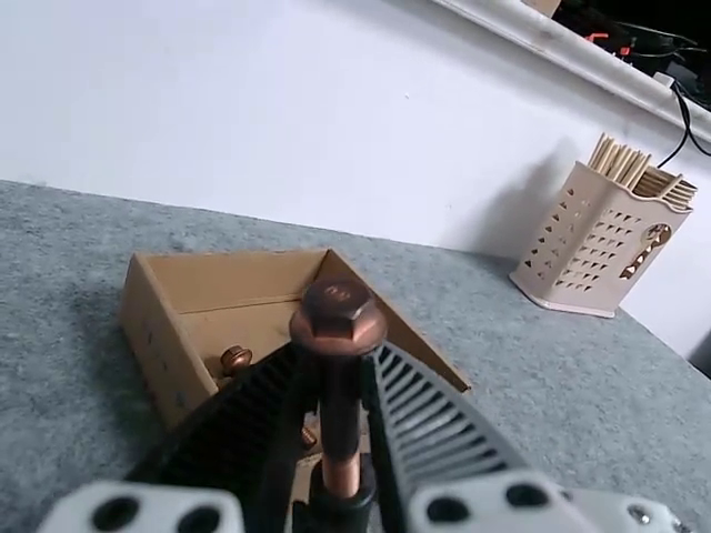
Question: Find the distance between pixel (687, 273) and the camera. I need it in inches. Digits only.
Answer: 36.0

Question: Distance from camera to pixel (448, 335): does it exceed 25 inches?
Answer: no

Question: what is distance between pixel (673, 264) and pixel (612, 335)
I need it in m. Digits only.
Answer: 0.363

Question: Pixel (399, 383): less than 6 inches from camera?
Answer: yes

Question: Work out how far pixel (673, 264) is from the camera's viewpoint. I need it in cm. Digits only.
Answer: 87.6

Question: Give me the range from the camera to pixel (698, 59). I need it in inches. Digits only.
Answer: 24.7

